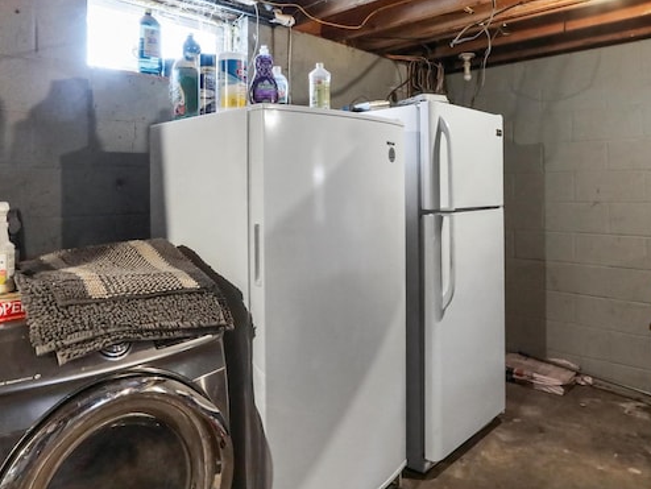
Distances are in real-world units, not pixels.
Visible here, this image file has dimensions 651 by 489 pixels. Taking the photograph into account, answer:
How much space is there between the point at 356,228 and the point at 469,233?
2.71 ft

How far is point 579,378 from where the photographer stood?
130 inches

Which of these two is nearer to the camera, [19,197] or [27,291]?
[27,291]

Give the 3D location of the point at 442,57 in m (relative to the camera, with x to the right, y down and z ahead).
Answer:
(0.84, -1.35, 3.57)

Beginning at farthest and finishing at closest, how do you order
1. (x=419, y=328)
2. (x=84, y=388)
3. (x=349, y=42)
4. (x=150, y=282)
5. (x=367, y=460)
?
(x=349, y=42) > (x=419, y=328) > (x=367, y=460) > (x=150, y=282) > (x=84, y=388)

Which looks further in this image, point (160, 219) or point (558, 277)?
point (558, 277)

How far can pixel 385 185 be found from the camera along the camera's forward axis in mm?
1904

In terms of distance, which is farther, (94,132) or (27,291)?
(94,132)

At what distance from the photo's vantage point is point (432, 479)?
90.2 inches

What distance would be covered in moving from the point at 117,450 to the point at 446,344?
143 centimetres

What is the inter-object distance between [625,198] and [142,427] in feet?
9.96

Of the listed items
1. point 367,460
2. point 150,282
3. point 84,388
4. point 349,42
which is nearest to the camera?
point 84,388

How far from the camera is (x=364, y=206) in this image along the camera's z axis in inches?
71.4

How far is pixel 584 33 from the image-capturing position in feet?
10.1

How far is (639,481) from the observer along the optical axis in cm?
222

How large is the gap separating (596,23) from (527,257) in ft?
5.07

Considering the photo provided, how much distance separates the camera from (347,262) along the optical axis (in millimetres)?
1765

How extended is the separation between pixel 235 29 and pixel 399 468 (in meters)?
2.26

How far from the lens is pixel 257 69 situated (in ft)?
6.07

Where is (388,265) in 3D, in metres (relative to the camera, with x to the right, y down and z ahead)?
(0.24, 0.08, 1.95)

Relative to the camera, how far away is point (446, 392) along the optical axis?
2278mm

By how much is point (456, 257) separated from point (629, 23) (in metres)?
1.92

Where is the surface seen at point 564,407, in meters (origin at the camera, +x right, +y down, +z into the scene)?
(1.40, 0.95, 2.97)
